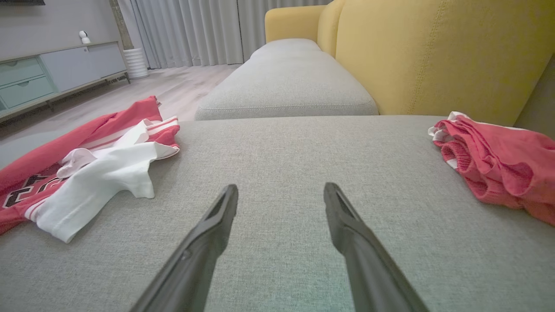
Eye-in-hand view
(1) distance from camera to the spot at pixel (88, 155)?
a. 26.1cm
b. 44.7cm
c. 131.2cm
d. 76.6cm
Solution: a
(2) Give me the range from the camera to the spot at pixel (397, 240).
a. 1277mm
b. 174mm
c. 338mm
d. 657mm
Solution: b
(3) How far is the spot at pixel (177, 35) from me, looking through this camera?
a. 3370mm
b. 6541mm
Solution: a
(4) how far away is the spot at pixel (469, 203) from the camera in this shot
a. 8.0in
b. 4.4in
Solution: a
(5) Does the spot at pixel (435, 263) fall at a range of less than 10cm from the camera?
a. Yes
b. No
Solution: b
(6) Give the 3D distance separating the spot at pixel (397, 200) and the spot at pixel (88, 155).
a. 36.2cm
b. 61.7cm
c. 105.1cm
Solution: a
